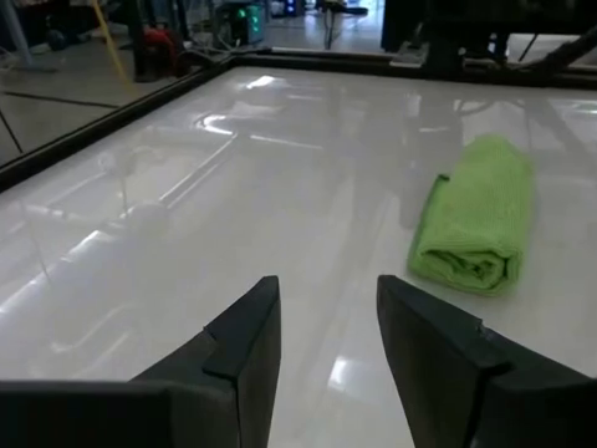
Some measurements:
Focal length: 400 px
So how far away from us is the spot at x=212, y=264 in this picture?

Approximately 30 cm.

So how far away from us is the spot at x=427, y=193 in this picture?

Approximately 38 cm.

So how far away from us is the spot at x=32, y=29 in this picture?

Approximately 335 cm.

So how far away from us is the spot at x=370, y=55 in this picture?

Approximately 76 cm.

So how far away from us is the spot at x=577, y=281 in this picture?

Approximately 27 cm.

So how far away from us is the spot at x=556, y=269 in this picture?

Approximately 29 cm.

